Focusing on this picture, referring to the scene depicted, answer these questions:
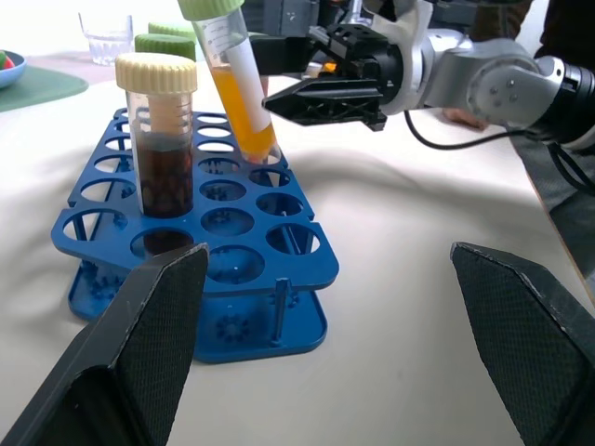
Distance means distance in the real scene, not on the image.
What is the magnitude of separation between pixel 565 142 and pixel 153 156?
33.6cm

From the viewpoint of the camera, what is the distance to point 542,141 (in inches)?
13.04

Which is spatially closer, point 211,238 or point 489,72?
point 211,238

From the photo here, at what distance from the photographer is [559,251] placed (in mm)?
322

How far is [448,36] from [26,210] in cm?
34.6

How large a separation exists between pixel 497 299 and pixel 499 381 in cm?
1.8

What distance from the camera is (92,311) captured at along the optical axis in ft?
0.610

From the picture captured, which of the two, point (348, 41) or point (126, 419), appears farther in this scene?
point (348, 41)

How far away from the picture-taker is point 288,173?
10.01 inches

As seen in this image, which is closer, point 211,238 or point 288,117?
point 211,238

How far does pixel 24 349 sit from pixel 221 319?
3.67 inches

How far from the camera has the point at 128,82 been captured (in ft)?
0.526

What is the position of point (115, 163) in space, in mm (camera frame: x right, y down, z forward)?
(-151, -50, 298)

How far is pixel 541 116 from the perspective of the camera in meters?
0.297

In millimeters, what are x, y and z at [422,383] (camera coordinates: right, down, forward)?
(64, 83, 189)

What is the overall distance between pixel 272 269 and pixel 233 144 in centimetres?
14.2

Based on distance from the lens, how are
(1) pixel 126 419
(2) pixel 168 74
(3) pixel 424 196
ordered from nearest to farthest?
(1) pixel 126 419 < (2) pixel 168 74 < (3) pixel 424 196

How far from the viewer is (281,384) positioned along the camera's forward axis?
0.178m

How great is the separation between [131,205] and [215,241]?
5.6cm

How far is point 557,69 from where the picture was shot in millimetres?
283

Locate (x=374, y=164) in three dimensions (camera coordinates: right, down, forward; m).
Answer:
(0.086, -0.068, 0.422)

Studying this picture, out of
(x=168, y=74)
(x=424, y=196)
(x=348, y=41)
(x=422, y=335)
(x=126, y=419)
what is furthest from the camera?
(x=424, y=196)

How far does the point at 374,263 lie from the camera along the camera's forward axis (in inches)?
10.59
